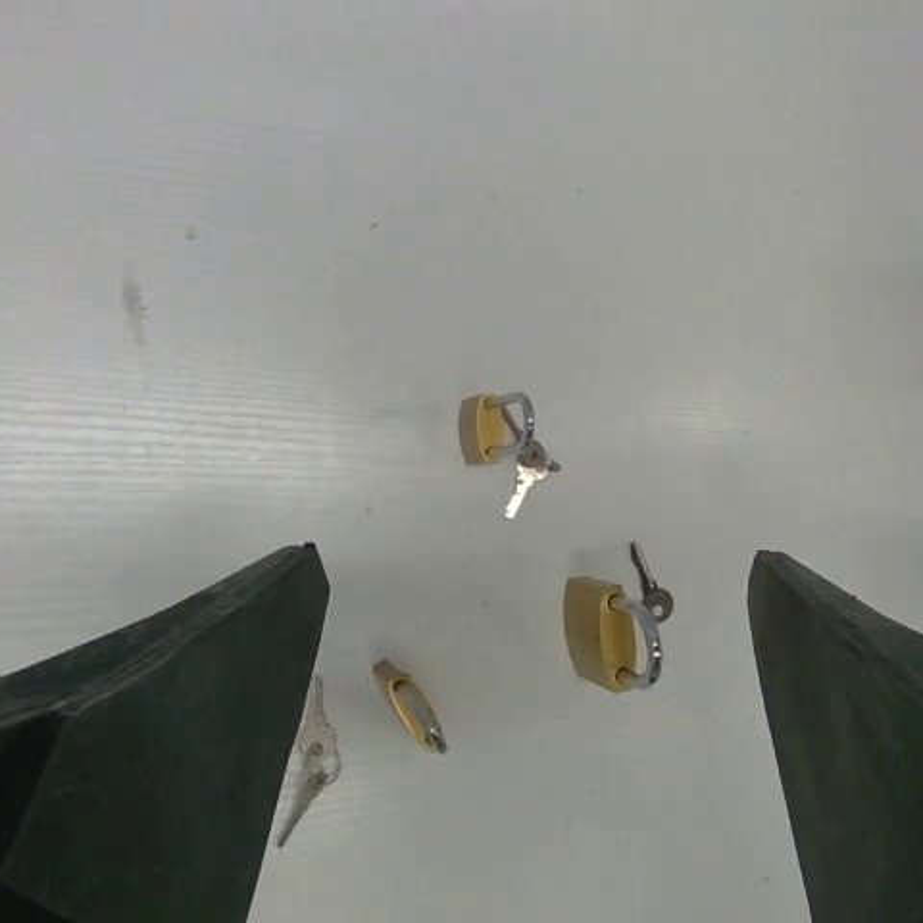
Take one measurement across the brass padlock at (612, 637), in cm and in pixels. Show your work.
Actual span ≈ 4.8 cm
Opposite edges: (612, 583), (612, 691)
Span in the image = 691 - 583 = 108 px
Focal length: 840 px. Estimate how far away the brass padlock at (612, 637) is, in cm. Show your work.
Distance from the camera = focal length · actual span / span in the image = 840 · 4.8 / 108 = 37.3 cm
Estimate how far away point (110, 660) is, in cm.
9.1
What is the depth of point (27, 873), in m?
0.07
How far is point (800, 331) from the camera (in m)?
0.46
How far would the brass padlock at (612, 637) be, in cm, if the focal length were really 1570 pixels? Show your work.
Distance from the camera = focal length · actual span / span in the image = 1570 · 4.8 / 108 = 69.8 cm
